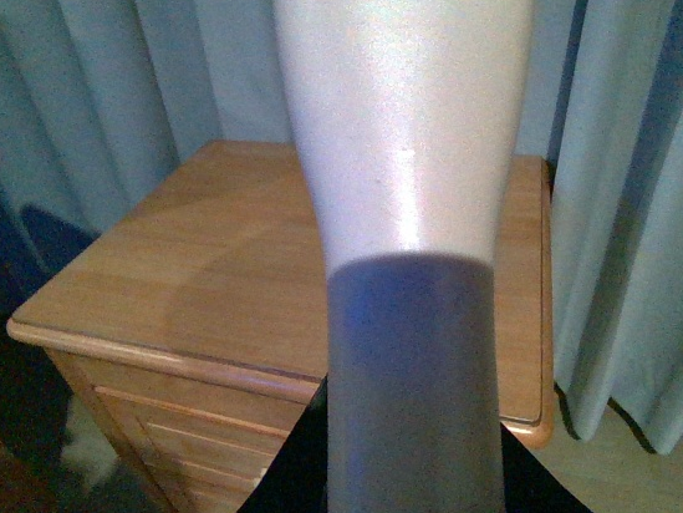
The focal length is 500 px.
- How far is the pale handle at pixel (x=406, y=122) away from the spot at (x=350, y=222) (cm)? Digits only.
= 1.6
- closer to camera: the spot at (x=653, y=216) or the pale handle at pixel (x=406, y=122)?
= pale handle at pixel (x=406, y=122)
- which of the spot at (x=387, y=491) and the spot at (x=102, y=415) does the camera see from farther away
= spot at (x=102, y=415)
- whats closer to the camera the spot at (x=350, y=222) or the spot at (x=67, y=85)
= spot at (x=350, y=222)
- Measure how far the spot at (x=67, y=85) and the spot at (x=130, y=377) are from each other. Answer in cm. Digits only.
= 52.3
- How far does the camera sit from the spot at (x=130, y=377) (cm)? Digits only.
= 46.4
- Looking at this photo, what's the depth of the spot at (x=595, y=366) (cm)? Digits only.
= 72.1
